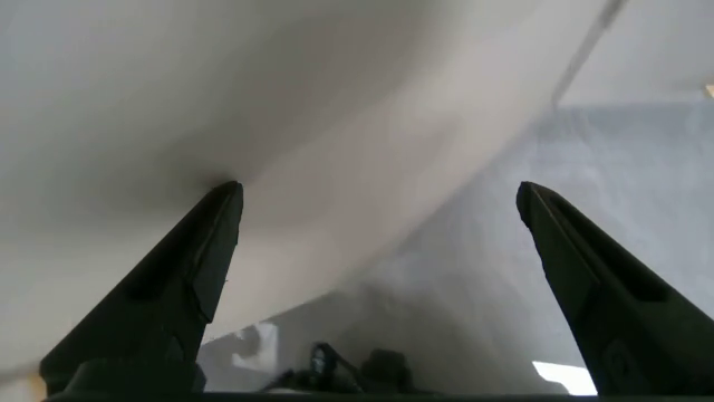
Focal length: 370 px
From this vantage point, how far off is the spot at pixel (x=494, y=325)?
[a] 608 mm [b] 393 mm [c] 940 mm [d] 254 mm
a
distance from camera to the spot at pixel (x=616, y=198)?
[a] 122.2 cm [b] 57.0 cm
b
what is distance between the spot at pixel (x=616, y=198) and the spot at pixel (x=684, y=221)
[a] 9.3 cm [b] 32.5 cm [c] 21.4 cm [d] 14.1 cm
a
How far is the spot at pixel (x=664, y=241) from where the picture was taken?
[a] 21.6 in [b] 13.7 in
a
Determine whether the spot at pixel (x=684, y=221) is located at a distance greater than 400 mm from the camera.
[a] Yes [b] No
a
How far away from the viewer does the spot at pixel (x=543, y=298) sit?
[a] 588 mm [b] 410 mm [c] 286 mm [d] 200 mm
a
